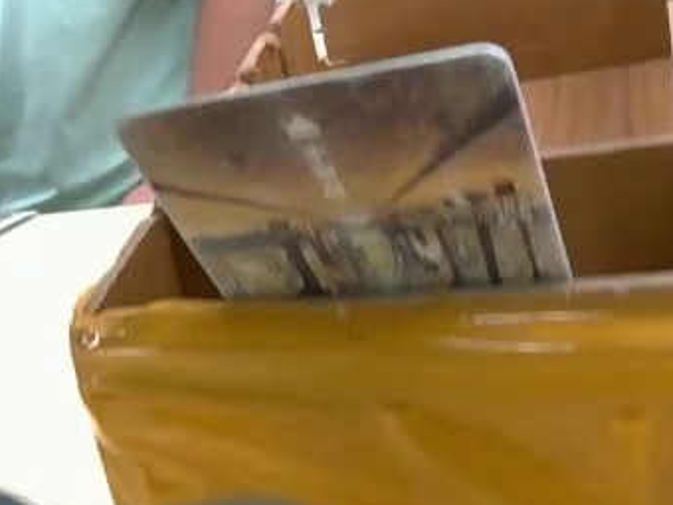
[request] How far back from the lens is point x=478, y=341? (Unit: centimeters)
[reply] 9.8 cm
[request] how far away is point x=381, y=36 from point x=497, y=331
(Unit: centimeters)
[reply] 16.7 cm
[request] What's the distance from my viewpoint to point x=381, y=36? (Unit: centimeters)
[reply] 24.8 cm
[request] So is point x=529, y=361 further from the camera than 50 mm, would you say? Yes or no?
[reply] yes
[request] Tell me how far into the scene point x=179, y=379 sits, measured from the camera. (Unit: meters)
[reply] 0.114 m
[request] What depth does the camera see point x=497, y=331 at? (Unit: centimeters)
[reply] 9.7 cm
